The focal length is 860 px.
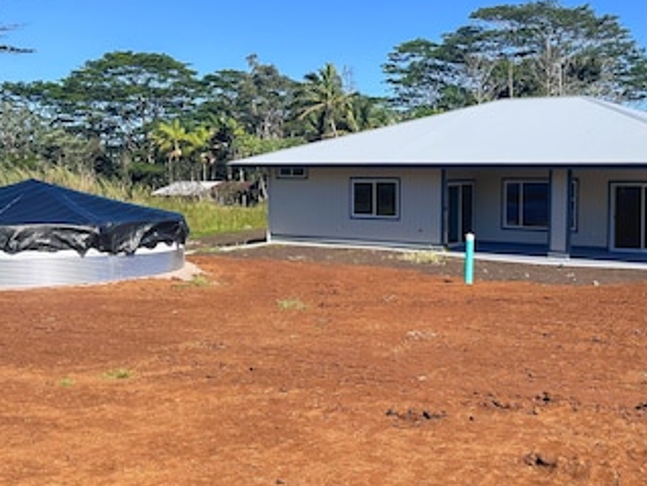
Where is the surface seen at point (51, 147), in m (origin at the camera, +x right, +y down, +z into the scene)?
(-13.62, -4.83, 44.27)

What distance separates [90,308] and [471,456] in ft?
26.1

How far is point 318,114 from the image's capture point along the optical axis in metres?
38.2

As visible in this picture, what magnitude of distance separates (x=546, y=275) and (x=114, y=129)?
134ft

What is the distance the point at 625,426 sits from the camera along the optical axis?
5.47m

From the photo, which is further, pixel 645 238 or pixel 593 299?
pixel 645 238

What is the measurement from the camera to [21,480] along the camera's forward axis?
4.80m

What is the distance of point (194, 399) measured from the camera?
6.57m

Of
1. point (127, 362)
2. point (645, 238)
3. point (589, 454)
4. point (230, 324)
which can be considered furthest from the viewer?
point (645, 238)

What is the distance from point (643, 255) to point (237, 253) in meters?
9.09

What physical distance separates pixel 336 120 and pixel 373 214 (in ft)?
57.5

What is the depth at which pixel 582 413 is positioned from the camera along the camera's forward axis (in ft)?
19.1

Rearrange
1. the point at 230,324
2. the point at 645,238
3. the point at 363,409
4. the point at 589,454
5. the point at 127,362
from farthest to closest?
the point at 645,238 → the point at 230,324 → the point at 127,362 → the point at 363,409 → the point at 589,454

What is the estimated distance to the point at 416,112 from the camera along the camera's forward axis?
1993 inches

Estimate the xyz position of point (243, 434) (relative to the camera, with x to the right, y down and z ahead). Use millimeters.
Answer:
(-509, 1224, 5569)

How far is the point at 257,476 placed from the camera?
15.5 ft

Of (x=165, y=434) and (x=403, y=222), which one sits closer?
(x=165, y=434)

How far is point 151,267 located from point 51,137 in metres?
31.2

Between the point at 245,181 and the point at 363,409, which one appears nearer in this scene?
the point at 363,409

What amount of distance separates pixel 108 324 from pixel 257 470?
19.8 feet

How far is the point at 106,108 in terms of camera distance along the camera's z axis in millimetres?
51592

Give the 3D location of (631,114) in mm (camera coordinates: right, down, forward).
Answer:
(7804, -3247, 21235)

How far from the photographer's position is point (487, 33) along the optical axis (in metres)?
47.5
